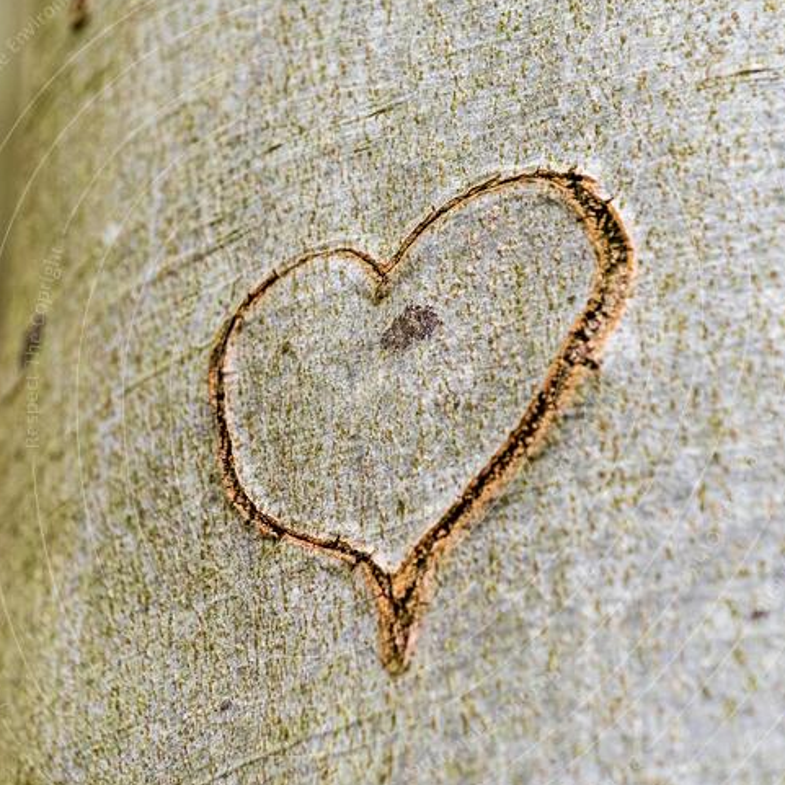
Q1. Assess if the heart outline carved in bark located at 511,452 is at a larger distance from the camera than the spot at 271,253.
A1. Nope

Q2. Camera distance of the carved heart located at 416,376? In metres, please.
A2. Looks like 0.37 metres.

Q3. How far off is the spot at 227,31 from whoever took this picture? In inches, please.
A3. Approximately 17 inches.

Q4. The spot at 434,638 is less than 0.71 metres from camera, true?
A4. Yep

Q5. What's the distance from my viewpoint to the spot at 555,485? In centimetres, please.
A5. Roughly 35 centimetres from the viewpoint.

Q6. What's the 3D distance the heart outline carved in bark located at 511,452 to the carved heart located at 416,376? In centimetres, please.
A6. Approximately 3 centimetres.

